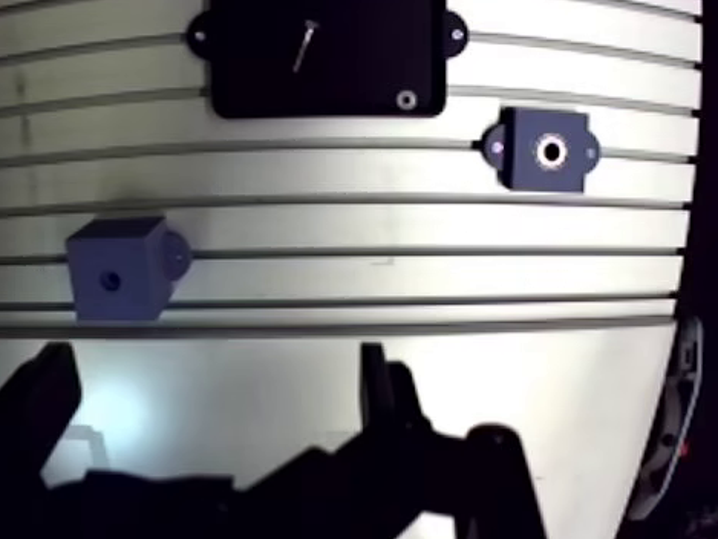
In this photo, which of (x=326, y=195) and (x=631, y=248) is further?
(x=631, y=248)

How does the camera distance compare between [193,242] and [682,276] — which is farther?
[682,276]

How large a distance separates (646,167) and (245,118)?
394 mm

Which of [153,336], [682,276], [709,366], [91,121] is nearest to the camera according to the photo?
[91,121]

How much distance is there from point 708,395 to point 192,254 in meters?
1.971

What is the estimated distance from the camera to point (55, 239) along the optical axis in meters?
0.514

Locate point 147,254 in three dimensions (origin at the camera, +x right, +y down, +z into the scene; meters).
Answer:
(-0.172, -0.013, 0.459)

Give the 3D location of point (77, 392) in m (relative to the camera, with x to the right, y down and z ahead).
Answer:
(-0.084, 0.037, 0.159)

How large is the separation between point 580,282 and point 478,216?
13.5cm

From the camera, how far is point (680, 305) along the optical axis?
61.4 cm

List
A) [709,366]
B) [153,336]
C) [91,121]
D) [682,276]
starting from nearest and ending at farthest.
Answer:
[91,121], [153,336], [682,276], [709,366]

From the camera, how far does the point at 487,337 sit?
0.570m

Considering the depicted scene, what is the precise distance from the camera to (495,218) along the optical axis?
21.43 inches

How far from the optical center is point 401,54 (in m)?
0.484

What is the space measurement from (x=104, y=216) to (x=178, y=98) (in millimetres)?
131

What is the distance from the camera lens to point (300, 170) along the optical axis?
1.694 feet

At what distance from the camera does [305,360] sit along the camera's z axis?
1.834ft

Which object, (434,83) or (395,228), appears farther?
(395,228)

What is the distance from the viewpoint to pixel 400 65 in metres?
0.487

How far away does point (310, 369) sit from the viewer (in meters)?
0.563

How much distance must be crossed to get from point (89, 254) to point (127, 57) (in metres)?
0.180

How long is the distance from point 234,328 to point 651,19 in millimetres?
517

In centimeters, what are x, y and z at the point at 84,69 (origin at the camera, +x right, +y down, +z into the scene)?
(-24.5, -18.4, 46.8)
